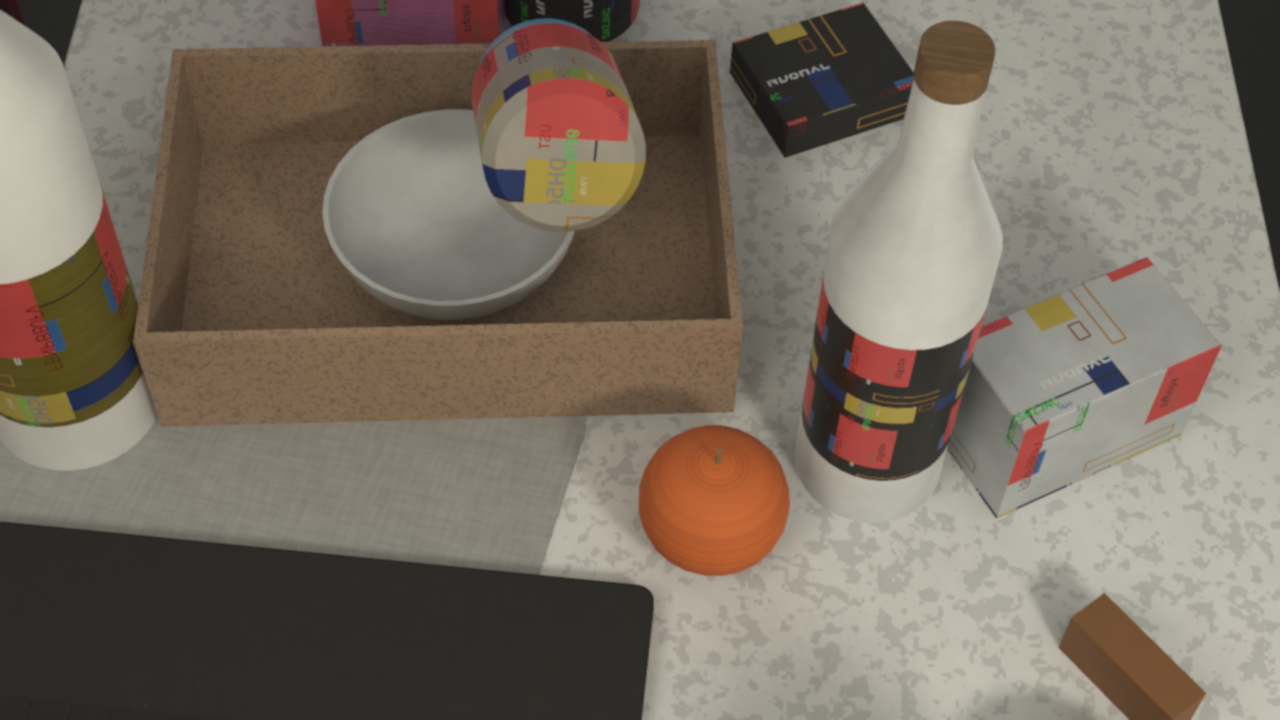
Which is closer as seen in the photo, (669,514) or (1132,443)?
(669,514)

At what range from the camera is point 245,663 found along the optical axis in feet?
2.991

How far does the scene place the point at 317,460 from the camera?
0.993m

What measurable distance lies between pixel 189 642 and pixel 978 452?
0.400 metres

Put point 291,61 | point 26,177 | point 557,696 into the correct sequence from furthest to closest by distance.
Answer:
1. point 291,61
2. point 557,696
3. point 26,177

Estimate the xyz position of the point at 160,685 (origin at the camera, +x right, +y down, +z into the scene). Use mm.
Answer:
(-226, 153, 904)

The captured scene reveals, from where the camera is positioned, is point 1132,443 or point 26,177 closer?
point 26,177

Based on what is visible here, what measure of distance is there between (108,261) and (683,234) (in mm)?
329

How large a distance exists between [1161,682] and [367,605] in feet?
1.241

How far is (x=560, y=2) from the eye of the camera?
1.132 meters

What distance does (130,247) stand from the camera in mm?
1074

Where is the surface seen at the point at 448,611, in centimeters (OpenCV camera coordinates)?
(-9.3, 12.2, 93.0)

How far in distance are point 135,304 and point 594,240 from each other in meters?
0.260

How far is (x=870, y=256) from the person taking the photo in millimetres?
828

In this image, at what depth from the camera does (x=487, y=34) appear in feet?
3.716

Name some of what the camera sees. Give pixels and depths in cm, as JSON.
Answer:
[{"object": "box", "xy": [1079, 385], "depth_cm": 93.3}, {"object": "bowl", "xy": [432, 223], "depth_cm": 107.8}]

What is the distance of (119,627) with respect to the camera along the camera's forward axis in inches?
36.27

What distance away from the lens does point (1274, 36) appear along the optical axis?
223.1 centimetres
